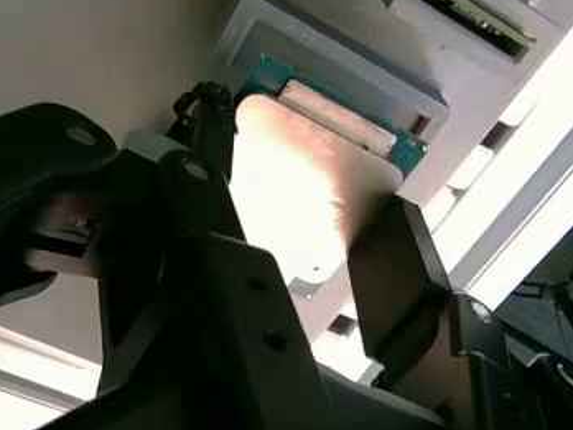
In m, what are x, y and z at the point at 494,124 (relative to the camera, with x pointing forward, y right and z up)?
(0.185, 0.058, 0.025)

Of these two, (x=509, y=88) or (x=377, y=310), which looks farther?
(x=509, y=88)

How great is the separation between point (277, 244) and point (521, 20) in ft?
0.240

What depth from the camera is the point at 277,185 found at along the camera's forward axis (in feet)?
0.492

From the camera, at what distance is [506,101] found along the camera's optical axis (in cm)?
17.1

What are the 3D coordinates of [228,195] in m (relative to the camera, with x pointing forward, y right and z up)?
(0.111, -0.010, 0.003)

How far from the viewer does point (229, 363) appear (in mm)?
74

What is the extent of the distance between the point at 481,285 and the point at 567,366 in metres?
0.097

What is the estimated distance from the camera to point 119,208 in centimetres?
10.5

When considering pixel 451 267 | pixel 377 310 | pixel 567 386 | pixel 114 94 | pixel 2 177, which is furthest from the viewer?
pixel 451 267

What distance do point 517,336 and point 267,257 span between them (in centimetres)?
102.1

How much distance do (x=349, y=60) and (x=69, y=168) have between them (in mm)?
77

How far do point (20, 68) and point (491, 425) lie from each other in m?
0.137

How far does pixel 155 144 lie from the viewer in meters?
0.124

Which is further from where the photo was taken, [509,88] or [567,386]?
[509,88]

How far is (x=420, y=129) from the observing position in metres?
0.161

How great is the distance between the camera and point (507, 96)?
0.170 meters

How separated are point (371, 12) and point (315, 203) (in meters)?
0.048

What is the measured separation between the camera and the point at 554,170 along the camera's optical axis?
192 millimetres

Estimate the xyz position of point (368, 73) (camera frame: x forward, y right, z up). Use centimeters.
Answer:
(15.4, 1.9, 3.3)

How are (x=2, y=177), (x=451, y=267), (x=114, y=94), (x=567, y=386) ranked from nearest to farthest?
(x=2, y=177) → (x=567, y=386) → (x=114, y=94) → (x=451, y=267)

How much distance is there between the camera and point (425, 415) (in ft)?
0.309

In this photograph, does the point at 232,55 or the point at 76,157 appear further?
the point at 232,55
